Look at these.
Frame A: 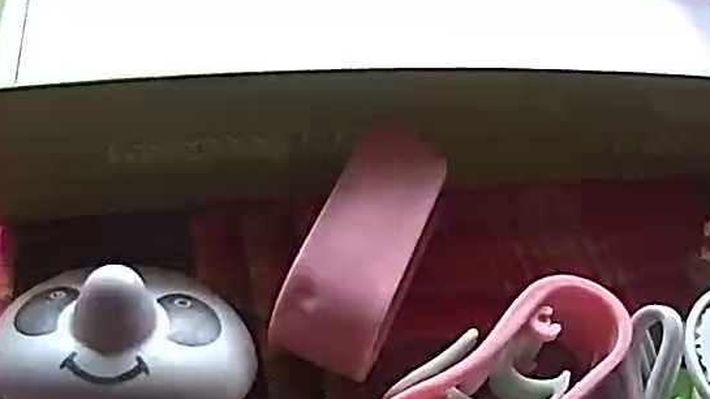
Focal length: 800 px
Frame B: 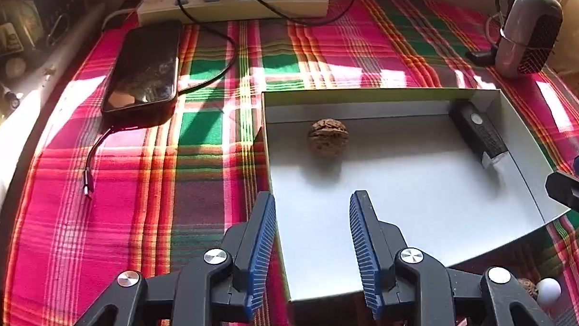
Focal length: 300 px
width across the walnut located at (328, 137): 3 centimeters
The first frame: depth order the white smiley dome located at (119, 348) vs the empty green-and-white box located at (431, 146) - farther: the empty green-and-white box
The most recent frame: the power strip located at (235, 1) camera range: 35 centimeters
